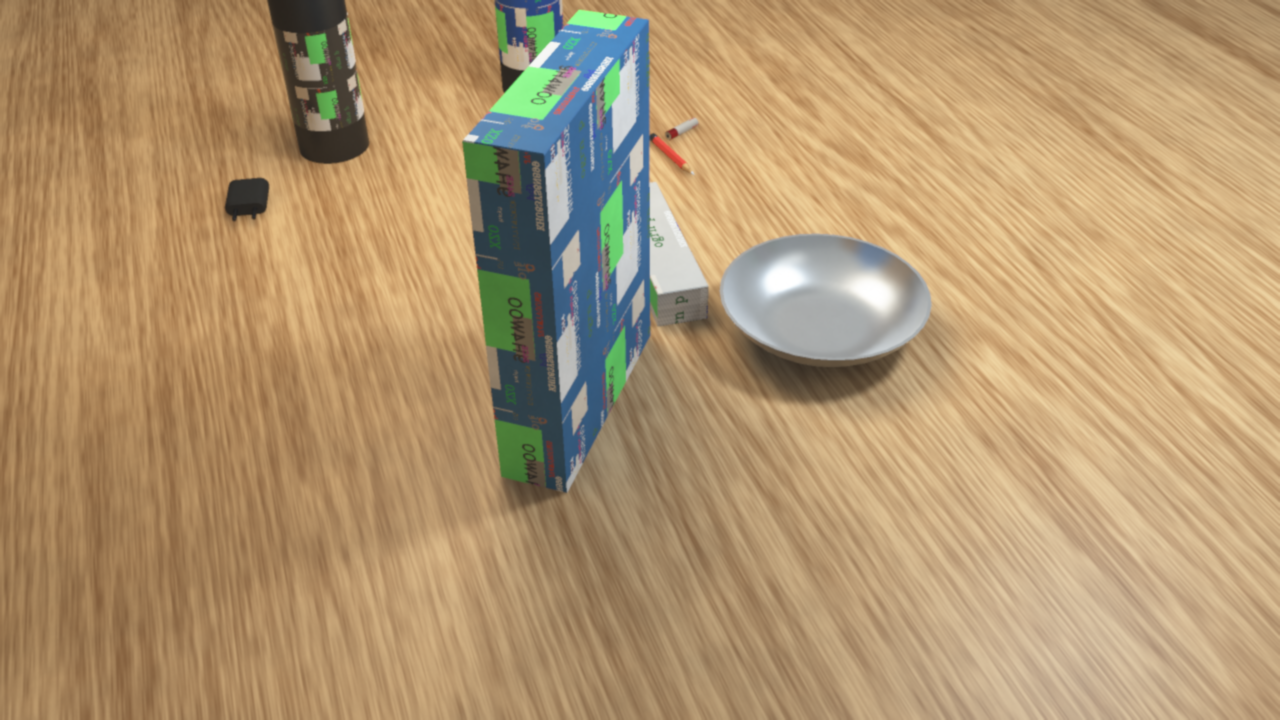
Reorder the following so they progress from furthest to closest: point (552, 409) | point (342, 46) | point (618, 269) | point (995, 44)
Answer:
1. point (995, 44)
2. point (342, 46)
3. point (618, 269)
4. point (552, 409)

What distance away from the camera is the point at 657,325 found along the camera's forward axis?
1089 mm

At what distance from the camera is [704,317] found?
1097 mm

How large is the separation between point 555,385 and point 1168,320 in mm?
583

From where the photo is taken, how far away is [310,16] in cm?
120.6

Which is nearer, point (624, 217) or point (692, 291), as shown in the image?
point (624, 217)

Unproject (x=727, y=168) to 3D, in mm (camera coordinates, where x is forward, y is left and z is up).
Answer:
(1298, -93, 204)

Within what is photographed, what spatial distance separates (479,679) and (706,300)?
419 mm

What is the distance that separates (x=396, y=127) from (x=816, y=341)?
581mm

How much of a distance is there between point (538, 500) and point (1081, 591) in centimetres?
39.9

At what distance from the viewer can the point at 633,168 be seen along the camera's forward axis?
92.7 centimetres

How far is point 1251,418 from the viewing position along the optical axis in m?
0.992

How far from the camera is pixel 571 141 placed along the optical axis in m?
0.784

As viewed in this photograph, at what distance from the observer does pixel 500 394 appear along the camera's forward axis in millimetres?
889

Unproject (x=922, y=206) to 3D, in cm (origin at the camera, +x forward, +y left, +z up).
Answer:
(123.8, -28.8, 15.6)

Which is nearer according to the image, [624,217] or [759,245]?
[624,217]

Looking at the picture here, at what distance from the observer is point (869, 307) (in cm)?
110.1
